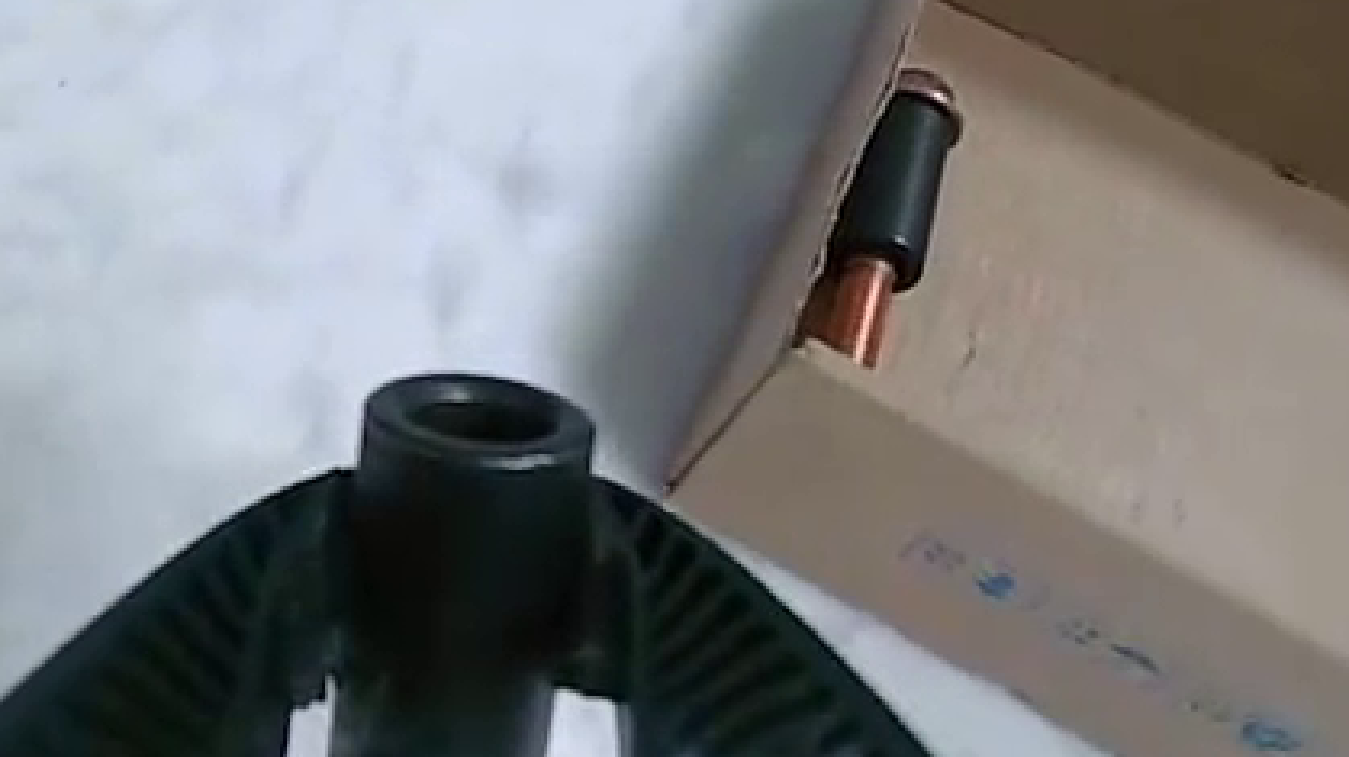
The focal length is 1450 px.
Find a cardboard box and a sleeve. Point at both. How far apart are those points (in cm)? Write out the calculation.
Cardboard box: pixel (1154, 632), depth: about 18.7 cm
Sleeve: pixel (455, 645), depth: about 11.8 cm
Difference across the image: about 8.9 cm
Depth difference = 18.7 - 11.8 = 6.9 cm
Total distance = sqrt(difference across the image^2 + depth difference^2) = sqrt(8.9^2 + 6.9^2) = 11.3 cm
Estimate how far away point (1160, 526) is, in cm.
23.5
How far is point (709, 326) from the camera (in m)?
0.238
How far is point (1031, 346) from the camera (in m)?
0.248
